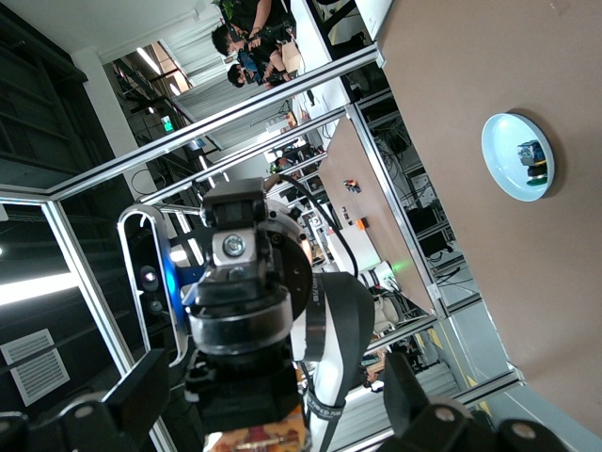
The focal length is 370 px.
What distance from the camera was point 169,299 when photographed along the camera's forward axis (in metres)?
0.27

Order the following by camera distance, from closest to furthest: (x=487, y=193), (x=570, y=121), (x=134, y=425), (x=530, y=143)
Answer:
(x=134, y=425) < (x=570, y=121) < (x=530, y=143) < (x=487, y=193)

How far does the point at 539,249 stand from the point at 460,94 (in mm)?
386

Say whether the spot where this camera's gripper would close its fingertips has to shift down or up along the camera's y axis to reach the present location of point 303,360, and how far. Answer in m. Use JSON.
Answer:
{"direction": "down", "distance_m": 0.091}

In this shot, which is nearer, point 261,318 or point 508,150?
point 261,318

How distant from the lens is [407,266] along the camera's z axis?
79.97 inches

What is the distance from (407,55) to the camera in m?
0.98

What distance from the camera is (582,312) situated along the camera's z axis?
73.7 centimetres

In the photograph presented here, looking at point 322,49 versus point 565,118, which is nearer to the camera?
point 565,118

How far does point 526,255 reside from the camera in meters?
0.85

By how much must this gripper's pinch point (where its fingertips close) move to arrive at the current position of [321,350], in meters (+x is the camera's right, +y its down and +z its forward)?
(0.031, 0.077, 0.241)

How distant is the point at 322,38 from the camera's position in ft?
6.27

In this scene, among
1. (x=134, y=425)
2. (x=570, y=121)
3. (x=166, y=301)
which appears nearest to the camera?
(x=134, y=425)

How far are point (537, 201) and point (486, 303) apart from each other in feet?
1.86

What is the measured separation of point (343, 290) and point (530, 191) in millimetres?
520

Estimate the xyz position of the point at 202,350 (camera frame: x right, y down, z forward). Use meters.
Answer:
(-0.042, 0.051, 0.150)

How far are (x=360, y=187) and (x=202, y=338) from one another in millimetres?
2245

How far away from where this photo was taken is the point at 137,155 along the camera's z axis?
1.17 meters

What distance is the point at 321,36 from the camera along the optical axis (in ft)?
6.28

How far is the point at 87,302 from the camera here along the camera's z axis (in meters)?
1.16

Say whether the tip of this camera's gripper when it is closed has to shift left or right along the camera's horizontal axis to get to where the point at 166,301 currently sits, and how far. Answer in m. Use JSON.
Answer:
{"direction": "left", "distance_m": 0.092}

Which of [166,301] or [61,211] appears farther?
[61,211]

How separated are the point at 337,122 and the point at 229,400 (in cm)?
218.6

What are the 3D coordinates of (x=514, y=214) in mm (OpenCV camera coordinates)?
(480, -30, 823)

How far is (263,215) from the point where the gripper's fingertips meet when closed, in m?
0.07

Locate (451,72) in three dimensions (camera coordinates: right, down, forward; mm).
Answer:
(336, -354, 823)

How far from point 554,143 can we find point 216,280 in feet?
2.23
